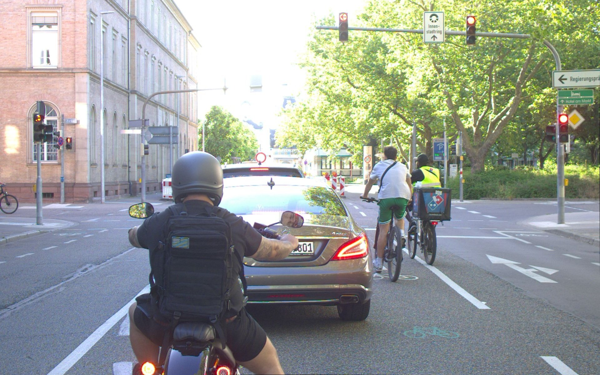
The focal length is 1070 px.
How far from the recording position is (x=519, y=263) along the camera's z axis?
703 inches

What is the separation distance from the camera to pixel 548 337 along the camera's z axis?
987 centimetres

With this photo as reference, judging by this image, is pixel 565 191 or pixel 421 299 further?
pixel 565 191

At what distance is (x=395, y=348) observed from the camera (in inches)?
362

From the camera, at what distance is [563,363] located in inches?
336

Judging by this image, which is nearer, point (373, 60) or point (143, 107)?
point (143, 107)

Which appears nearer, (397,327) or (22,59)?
(397,327)

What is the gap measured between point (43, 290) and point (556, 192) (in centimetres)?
4117

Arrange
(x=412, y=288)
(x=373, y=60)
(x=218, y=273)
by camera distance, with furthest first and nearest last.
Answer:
(x=373, y=60)
(x=412, y=288)
(x=218, y=273)

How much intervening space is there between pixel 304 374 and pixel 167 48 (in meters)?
64.5

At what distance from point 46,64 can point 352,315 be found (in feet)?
134

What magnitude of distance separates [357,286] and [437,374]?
1702 millimetres

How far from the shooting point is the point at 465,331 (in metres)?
10.1

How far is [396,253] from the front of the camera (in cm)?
1467

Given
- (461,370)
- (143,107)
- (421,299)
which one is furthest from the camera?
(143,107)

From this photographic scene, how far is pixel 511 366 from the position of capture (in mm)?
8457

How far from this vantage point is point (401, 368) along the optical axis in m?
8.32

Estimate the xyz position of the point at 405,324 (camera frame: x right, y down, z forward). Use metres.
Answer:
(1.07, 1.39, 10.68)

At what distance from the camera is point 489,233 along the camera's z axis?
26.3 metres

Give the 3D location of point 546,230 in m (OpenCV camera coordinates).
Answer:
(6.46, 1.22, 27.87)

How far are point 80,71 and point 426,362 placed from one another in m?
41.7

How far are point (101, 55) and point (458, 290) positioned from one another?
39.3 metres

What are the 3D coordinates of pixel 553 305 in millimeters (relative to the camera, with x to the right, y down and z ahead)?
(2941, 1390, 12332)
